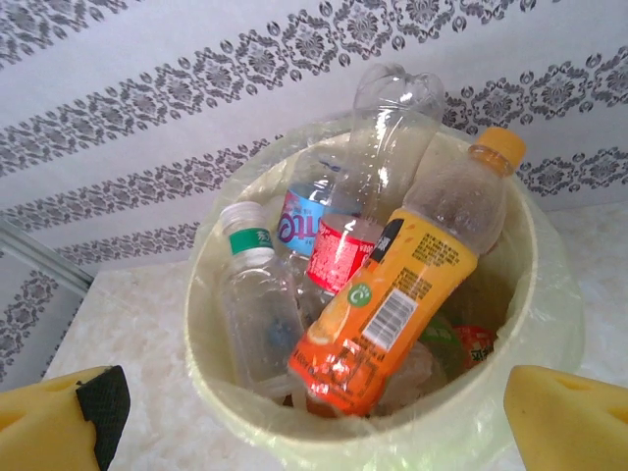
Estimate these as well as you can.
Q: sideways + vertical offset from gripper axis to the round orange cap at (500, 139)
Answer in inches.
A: Right: 5 inches, then up: 1 inch
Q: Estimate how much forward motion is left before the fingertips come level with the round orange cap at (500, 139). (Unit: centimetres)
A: 18 centimetres
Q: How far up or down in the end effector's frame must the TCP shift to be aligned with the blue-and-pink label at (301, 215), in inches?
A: Down: 2 inches
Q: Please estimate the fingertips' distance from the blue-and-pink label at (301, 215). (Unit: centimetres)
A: 25 centimetres
